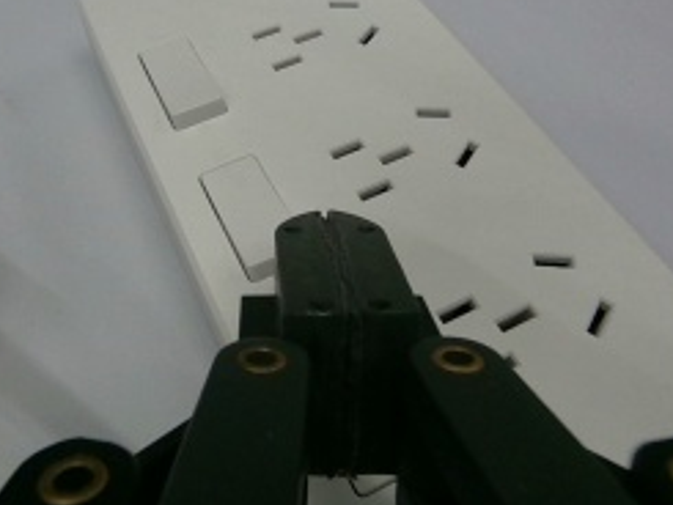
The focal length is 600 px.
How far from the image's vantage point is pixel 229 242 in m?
0.122

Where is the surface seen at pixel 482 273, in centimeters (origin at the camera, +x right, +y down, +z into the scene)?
(2.8, 0.4, 12.1)

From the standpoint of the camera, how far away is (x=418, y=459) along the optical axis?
0.243ft

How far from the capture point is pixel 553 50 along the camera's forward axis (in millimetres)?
188

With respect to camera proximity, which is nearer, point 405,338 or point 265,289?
point 405,338

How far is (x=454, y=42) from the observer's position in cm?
15.3

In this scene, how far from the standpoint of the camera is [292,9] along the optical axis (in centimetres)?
15.7

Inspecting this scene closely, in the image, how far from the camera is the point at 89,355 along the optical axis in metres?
0.134

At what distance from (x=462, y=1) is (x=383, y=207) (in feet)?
0.350

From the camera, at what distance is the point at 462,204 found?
0.423ft

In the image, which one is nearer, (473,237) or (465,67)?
(473,237)

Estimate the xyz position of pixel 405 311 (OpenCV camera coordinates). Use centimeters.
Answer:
(0.9, 0.7, 7.8)

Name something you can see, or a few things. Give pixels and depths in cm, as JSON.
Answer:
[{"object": "power strip", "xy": [407, 157], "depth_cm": 13.4}]

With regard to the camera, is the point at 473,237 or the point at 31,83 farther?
the point at 31,83

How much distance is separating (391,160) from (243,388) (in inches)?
3.21

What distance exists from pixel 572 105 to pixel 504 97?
0.044m

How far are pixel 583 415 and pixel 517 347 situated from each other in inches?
0.60

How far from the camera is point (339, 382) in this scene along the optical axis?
0.079 metres
